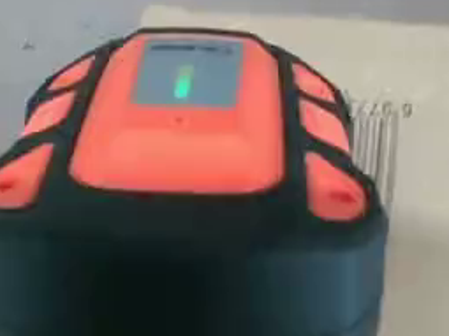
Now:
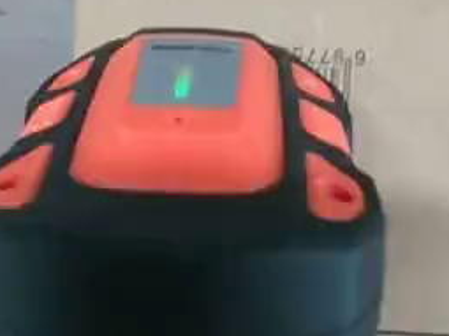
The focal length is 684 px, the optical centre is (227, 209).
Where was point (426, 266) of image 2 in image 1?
out of view
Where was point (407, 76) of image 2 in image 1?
out of view
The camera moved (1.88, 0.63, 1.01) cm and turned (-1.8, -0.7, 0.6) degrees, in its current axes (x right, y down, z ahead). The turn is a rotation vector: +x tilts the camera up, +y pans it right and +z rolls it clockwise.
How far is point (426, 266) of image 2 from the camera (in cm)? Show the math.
Same point in image 1: out of view, so can't triangulate
Depth ≈ 20.3 cm
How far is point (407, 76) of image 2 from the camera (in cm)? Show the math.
Same point in image 1: out of view, so can't triangulate
Depth ≈ 19.6 cm
